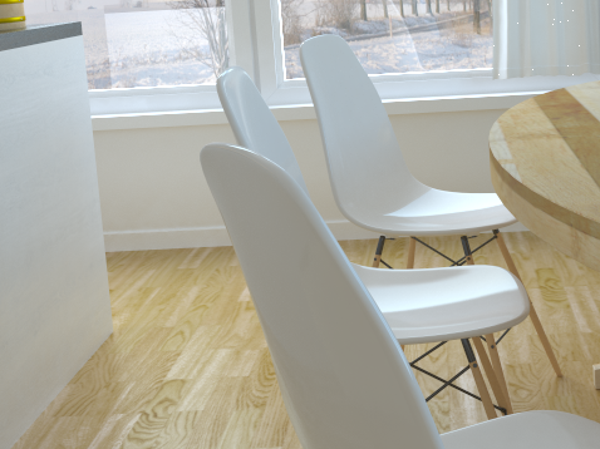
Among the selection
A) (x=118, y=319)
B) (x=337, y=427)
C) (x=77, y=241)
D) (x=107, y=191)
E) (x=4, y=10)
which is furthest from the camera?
(x=107, y=191)

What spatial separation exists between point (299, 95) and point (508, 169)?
2691mm

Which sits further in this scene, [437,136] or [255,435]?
[437,136]

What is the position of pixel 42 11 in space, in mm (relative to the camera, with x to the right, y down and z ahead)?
(-1014, -842, 4450)

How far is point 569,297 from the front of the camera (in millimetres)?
3440

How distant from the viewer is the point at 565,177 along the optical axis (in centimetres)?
164

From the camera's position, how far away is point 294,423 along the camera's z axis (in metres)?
1.24

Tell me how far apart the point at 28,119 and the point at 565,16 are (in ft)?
6.81

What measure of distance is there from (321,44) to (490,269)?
0.83 m

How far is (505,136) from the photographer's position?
206 cm

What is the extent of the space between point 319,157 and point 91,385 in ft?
5.22

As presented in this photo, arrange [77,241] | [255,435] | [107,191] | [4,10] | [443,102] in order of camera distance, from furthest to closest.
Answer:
1. [107,191]
2. [443,102]
3. [77,241]
4. [4,10]
5. [255,435]

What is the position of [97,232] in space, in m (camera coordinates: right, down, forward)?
(-0.60, 0.02, 3.39)

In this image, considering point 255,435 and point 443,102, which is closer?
point 255,435

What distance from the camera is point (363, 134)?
9.09ft

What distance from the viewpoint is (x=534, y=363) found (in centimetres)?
292

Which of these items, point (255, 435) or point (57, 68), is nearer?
point (255, 435)

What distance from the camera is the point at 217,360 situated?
3167mm

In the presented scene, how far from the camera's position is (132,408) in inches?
113

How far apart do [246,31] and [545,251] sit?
1.43 metres

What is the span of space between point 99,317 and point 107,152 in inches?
47.9

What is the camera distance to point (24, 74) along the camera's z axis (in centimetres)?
285

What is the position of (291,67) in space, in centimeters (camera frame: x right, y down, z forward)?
(-3, -62, 438)
